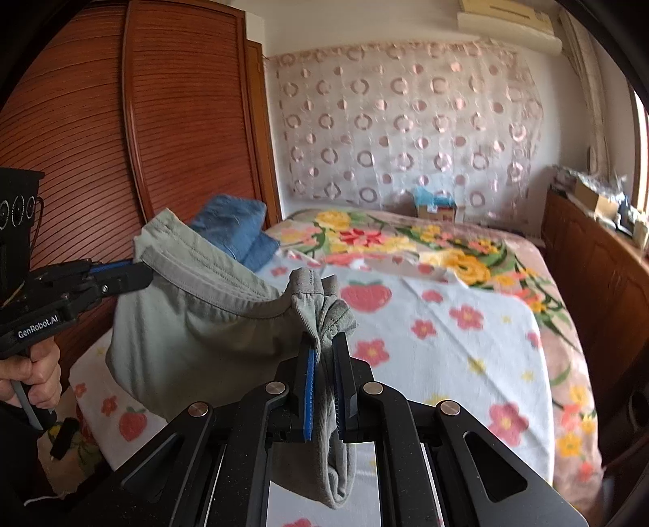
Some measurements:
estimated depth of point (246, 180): 119.3 cm
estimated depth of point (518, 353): 27.3 cm
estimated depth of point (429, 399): 24.9 cm
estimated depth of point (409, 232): 121.0 cm
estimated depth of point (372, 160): 181.5 cm
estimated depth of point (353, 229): 125.5 cm
